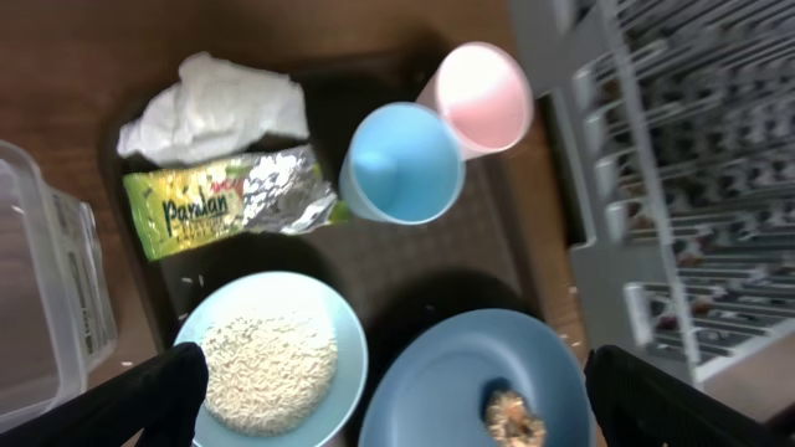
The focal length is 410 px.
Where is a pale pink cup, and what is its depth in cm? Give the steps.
Pixel: (476, 92)
Endpoints: (446, 57), (517, 141)
Size in pixels = √((517 − 446)² + (141 − 57)²) = 110 px
Physical size ≈ 7.4 cm
Depth = focal length × physical size ÷ size in pixels = 410 × 7.4 ÷ 110 = 27.6 cm
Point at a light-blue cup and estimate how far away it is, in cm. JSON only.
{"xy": [401, 175], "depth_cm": 32.2}
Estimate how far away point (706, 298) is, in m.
0.441
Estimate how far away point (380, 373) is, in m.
0.320
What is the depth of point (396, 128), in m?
0.277
